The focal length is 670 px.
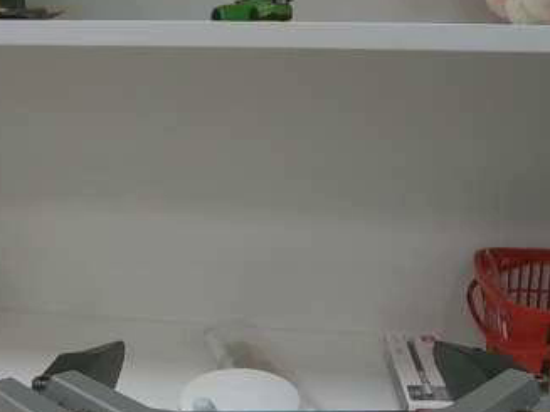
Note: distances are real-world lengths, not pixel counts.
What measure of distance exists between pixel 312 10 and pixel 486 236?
30.7cm

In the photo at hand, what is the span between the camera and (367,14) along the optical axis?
0.69 m

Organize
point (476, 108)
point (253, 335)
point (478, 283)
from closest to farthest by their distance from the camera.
point (478, 283) → point (476, 108) → point (253, 335)

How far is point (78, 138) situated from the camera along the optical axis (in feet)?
2.44

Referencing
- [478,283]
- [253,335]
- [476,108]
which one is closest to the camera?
[478,283]

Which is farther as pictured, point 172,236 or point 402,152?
point 172,236

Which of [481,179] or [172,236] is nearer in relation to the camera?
[481,179]

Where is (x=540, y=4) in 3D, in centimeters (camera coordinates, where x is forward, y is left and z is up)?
(47.7, -18.9, 14.4)

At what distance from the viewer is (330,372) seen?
0.68 m

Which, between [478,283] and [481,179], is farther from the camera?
[481,179]

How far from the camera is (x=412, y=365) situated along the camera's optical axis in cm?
65.6

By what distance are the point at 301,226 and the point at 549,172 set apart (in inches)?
10.54

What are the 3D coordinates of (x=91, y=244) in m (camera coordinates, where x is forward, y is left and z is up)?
(0.774, 0.217, -0.046)

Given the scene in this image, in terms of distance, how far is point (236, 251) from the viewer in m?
0.76

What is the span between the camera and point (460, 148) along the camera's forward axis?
0.71 m

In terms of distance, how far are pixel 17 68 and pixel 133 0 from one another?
0.15m

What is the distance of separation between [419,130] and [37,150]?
42.9 cm

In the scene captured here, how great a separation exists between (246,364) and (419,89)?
33.3cm

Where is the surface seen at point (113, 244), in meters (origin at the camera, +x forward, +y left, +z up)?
(0.772, 0.190, -0.046)

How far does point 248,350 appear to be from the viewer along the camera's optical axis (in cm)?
69.4

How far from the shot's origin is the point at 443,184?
71.9cm

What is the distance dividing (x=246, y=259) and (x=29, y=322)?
271 mm

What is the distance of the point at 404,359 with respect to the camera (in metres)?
0.67
